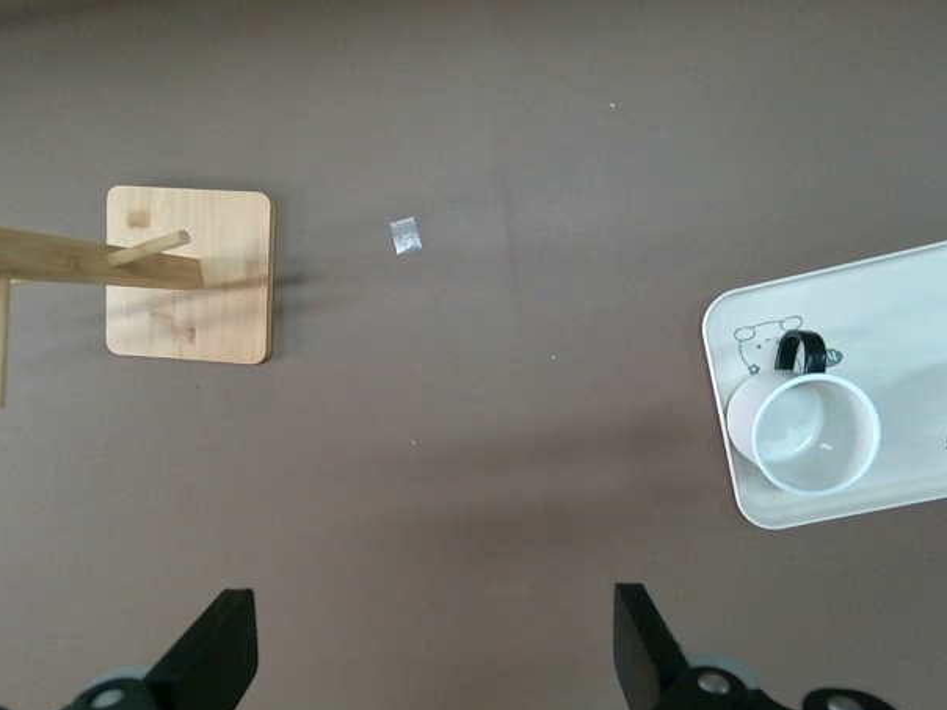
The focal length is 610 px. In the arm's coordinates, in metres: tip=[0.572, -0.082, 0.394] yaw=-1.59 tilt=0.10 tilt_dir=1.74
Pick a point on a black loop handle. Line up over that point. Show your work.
Black loop handle: at (814, 351)
Spot straight below the gripper: (509, 390)
Offset right in the image ≈ 0.242 m
Offset up in the image ≈ 0.039 m
Image right, in the arm's axes = (cos(yaw), sin(yaw)) = (cos(-1.59), sin(-1.59)) = (-0.019, -1.000)
Image up, in the arm's axes = (-sin(yaw), cos(yaw)) = (1.000, -0.019)
Move = offset right × image right + offset up × image up = 0.242 × (-0.019, -1.000) + 0.039 × (1.000, -0.019) = (0.034, -0.243) m
Target = tip + move = (0.572, -0.082) + (0.034, -0.243) = (0.606, -0.325) m
Length of the move = √(0.034² + (-0.243)²) = 0.245 m
Lined up already (within 0.02 m)? 0.245 ≥ 0.02, so no
